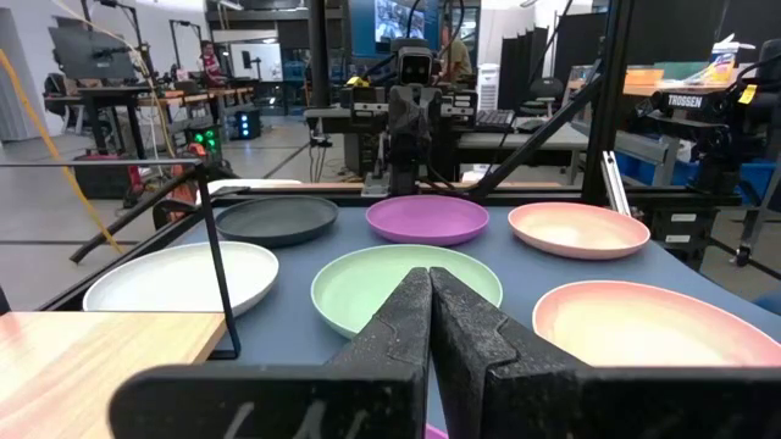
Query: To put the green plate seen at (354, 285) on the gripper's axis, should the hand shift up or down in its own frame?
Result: down
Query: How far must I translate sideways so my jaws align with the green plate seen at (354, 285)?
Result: left: 5.6 cm
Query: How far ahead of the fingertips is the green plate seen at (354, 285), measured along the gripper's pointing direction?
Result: 29.8 cm
